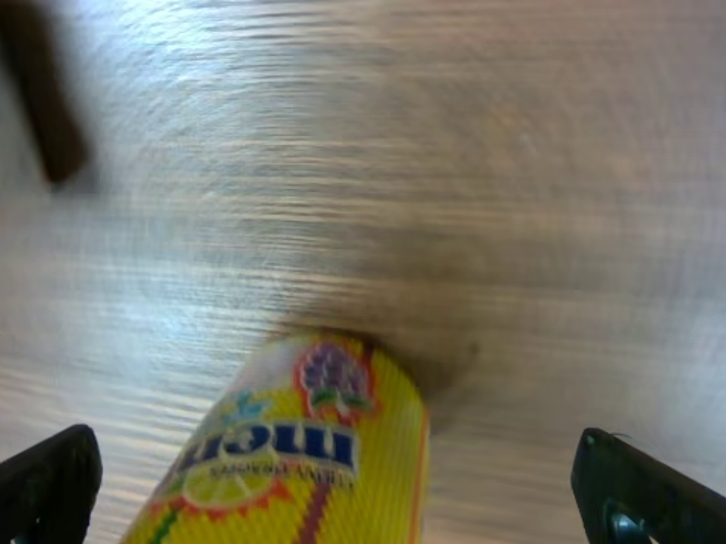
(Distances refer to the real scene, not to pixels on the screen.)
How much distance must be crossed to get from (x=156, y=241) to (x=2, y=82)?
0.051 m

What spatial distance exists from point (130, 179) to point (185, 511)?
0.274 ft

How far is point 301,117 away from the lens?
4.29 inches

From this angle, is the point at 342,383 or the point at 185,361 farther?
the point at 185,361

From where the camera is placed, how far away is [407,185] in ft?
0.364

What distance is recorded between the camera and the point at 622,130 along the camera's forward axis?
0.324 feet

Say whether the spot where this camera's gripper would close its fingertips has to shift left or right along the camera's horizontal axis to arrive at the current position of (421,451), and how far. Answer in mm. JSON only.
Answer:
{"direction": "right", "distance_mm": 19}

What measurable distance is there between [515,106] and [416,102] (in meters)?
0.020

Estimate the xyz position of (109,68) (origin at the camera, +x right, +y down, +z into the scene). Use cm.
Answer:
(-6.0, -4.8, 11.2)

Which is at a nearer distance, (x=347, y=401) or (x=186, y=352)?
(x=347, y=401)

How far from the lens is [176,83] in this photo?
4.36 inches

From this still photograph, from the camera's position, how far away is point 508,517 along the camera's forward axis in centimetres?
14.6

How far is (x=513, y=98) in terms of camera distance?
10.0 cm

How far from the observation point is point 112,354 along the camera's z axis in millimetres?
150

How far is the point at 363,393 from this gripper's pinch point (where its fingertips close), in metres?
0.018

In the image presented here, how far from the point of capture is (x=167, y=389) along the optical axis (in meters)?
0.152

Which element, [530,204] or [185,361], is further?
[185,361]

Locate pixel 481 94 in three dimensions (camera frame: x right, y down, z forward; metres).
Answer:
(0.024, -0.036, 0.101)

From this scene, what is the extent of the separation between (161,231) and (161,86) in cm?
3.7

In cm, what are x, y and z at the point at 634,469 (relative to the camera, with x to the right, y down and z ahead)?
(4.2, 3.1, 7.8)

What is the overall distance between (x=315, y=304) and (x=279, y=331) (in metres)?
0.014

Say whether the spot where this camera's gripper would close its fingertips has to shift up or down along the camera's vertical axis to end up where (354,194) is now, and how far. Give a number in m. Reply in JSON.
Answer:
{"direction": "up", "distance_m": 0.053}

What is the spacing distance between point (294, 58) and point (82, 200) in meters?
0.071

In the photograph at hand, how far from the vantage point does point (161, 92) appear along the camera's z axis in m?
0.113

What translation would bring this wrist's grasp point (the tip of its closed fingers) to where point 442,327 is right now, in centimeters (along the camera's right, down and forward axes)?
(2.5, -2.1, 2.9)
